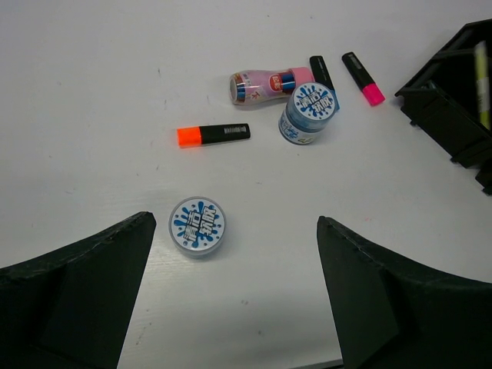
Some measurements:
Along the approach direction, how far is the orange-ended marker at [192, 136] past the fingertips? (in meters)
0.239
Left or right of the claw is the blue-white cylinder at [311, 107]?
right
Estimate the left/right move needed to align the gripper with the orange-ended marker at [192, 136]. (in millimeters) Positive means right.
-70
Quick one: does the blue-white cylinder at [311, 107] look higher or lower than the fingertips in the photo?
higher
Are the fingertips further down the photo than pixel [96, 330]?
no
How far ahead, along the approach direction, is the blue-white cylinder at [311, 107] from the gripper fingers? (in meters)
0.257
